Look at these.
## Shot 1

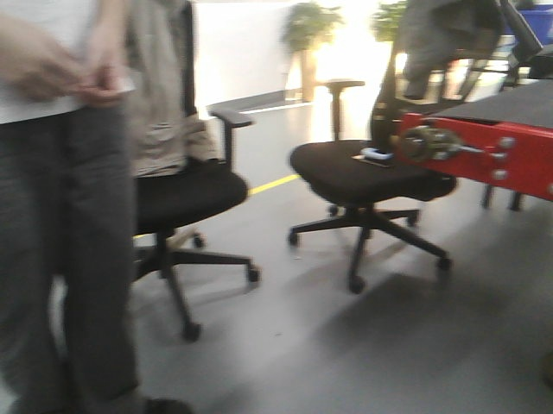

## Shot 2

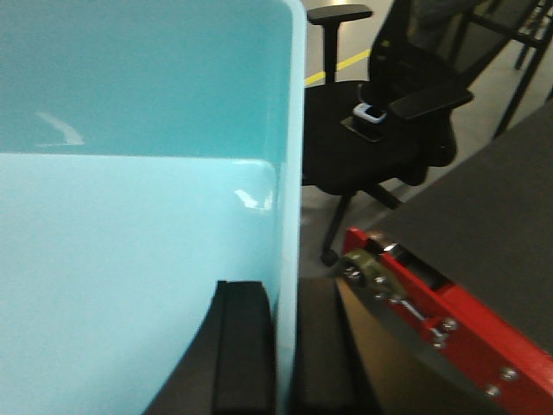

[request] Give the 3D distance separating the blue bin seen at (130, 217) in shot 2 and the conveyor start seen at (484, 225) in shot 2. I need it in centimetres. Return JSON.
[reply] {"result_cm": 52.6}
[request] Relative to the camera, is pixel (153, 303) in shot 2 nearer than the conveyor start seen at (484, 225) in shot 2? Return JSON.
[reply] {"result": true}
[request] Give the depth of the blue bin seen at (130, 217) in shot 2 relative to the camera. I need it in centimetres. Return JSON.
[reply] {"result_cm": 22.5}
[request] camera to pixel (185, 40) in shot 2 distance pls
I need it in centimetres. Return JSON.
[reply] {"result_cm": 21.4}
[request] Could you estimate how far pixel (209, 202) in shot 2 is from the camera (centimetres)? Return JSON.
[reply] {"result_cm": 23.4}
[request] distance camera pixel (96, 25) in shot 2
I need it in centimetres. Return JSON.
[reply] {"result_cm": 21.0}
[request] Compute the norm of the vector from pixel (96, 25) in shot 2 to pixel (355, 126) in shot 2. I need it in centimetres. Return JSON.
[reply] {"result_cm": 129.2}
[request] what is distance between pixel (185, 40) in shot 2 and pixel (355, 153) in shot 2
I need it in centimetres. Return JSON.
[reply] {"result_cm": 117.7}
